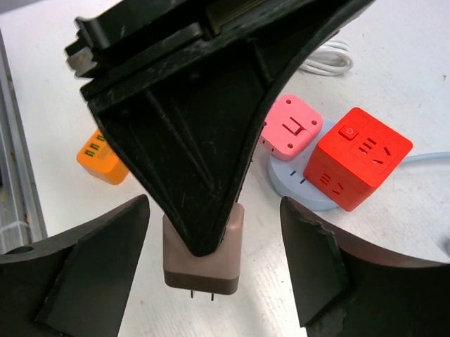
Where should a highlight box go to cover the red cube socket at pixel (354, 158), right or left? right
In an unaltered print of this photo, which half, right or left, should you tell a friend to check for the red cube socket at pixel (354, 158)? right
